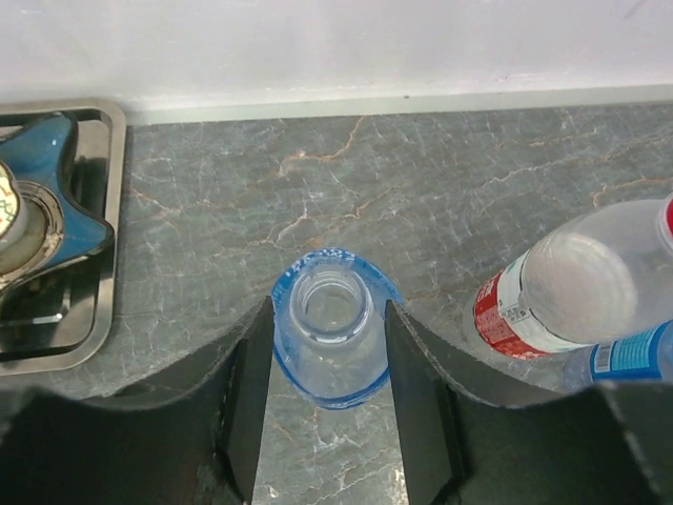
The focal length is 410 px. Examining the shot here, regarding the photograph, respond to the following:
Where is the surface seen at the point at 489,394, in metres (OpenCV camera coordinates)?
(0.027, 0.024, 0.070)

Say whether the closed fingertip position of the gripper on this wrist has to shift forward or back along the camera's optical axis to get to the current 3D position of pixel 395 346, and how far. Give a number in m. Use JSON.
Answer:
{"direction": "back", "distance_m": 0.026}

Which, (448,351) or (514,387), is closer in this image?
(514,387)

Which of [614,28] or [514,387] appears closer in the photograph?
[514,387]

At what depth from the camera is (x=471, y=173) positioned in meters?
0.394

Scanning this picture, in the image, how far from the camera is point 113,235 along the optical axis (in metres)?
0.325

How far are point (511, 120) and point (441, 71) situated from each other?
0.088 meters

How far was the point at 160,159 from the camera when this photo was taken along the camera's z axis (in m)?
0.393

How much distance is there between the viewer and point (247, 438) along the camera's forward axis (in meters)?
0.103

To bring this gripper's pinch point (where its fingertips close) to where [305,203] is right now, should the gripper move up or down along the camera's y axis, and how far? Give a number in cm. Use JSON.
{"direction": "up", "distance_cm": 6.6}

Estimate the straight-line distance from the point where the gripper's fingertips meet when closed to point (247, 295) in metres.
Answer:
0.214

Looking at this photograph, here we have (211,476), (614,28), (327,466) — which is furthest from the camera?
(614,28)

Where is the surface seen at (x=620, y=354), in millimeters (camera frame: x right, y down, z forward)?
(187, 66, 265)

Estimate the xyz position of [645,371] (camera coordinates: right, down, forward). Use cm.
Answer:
(18.4, 7.0, 24.2)

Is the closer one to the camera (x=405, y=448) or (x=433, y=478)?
(x=433, y=478)

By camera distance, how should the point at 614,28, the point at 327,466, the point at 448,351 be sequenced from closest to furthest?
1. the point at 448,351
2. the point at 327,466
3. the point at 614,28

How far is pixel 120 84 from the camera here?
0.397 metres

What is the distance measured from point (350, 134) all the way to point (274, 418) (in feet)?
0.881

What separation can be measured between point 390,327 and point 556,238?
4.62 inches

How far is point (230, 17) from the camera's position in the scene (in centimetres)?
34.0

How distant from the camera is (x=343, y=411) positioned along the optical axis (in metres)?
0.320

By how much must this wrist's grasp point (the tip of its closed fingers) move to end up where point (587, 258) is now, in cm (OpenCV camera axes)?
(11.6, -1.8, 3.5)

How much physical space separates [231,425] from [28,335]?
33.9 centimetres

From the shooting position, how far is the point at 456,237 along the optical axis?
372mm

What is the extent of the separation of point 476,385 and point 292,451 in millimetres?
272

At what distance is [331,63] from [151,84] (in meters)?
0.177

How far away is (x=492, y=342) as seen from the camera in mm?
289
